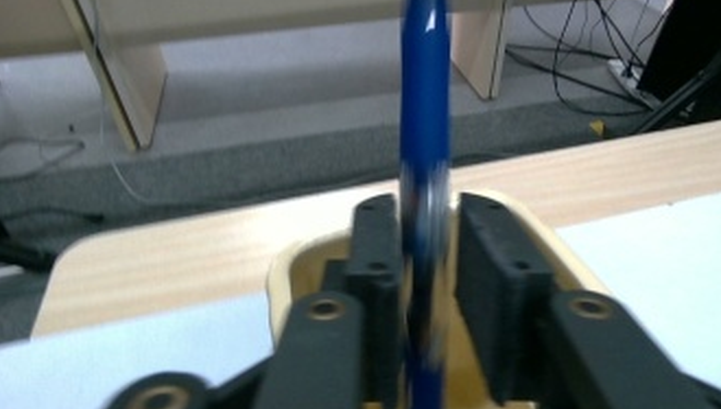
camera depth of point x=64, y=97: 6.0 ft
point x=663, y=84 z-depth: 4.4 ft
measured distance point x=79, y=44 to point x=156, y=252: 4.2 ft
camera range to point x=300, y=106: 5.7 ft
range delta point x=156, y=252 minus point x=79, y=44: -3.3 ft
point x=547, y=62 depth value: 6.1 ft
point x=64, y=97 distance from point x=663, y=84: 6.8 ft
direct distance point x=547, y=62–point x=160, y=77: 5.0 ft
